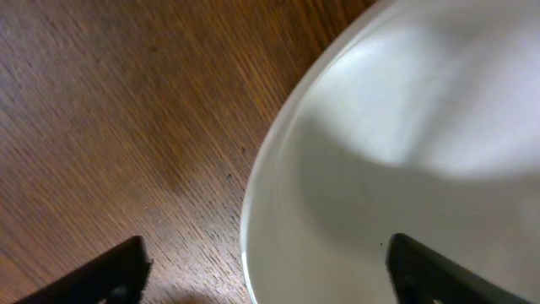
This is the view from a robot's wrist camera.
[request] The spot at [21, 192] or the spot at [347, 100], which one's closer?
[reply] the spot at [347, 100]
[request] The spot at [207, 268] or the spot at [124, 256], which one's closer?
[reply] the spot at [124, 256]
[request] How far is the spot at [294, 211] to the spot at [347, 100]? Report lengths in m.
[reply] 0.043 metres
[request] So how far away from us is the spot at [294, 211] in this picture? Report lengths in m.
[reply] 0.101 metres
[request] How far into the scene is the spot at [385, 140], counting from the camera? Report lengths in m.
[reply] 0.093 metres
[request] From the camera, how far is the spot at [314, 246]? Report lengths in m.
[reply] 0.106 metres
